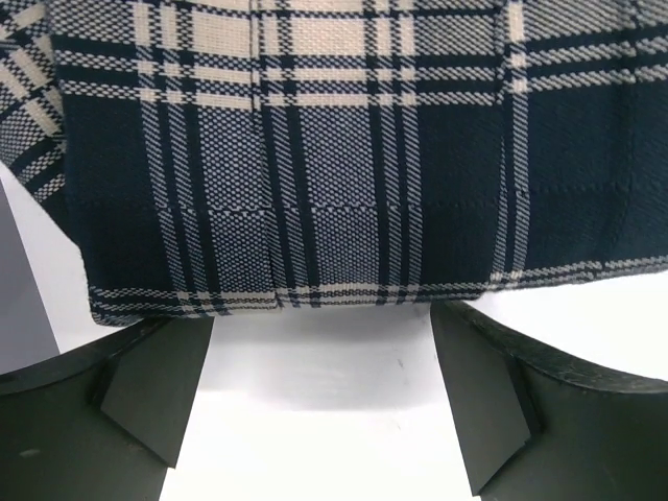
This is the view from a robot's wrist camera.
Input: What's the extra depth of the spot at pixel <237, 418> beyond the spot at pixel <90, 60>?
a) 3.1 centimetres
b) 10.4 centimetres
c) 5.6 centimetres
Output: b)
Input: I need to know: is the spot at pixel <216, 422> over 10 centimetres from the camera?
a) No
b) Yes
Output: b)
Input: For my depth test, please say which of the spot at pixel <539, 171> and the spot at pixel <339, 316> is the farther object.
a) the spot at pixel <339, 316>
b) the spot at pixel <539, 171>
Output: a)
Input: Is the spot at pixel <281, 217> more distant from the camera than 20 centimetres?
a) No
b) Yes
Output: a)
